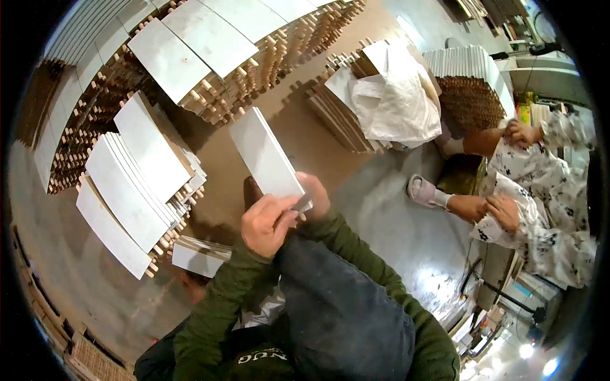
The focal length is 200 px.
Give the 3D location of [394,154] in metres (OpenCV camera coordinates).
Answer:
(0.338, -0.154, 0.682)

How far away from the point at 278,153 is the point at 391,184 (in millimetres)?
573

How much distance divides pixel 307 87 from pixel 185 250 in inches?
19.75

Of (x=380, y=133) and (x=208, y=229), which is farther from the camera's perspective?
(x=208, y=229)

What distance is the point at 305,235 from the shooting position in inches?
13.08

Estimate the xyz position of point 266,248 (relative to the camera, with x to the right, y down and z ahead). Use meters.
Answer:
(-0.056, 0.077, 0.269)

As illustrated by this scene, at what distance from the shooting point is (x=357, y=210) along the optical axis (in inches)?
27.48

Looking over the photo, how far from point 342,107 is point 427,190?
566mm

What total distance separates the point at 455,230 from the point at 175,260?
4.551 ft

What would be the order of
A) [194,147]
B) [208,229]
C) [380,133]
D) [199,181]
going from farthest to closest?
1. [208,229]
2. [194,147]
3. [380,133]
4. [199,181]

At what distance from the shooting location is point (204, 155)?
1.377ft

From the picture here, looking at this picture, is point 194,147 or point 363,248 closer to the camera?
point 363,248

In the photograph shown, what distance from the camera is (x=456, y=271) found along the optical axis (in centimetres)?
114.7

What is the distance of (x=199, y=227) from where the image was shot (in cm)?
44.9

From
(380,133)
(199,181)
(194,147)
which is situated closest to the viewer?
(199,181)

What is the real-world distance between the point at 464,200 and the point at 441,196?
240 mm

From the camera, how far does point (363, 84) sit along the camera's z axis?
1.025ft

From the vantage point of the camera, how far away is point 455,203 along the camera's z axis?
21.20 inches

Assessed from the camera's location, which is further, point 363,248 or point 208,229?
point 208,229

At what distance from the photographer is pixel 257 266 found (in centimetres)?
27.0

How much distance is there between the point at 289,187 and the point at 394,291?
9.83 inches

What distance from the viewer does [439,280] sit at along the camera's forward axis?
107.0 centimetres

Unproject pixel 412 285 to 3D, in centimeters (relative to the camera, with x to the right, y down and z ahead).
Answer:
(64.2, 55.0, 95.9)
